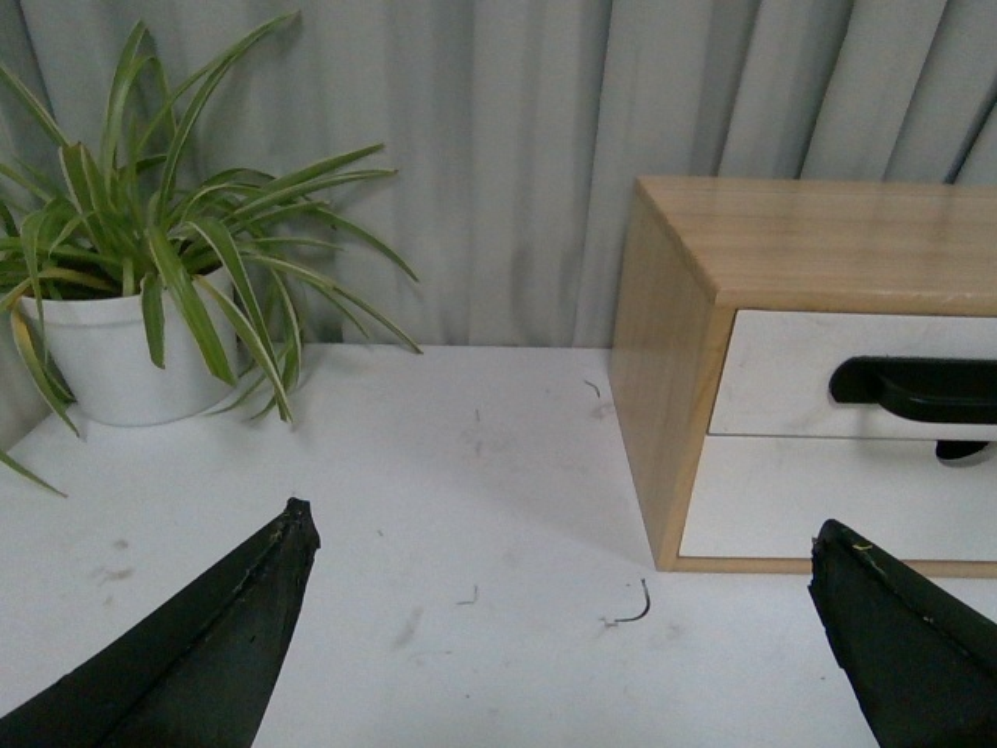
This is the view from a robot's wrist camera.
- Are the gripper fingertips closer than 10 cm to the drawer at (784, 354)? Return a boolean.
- false
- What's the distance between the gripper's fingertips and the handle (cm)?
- 31.6 cm
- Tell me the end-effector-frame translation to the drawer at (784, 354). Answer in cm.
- right 14.6 cm, down 8.5 cm, forward 22.0 cm
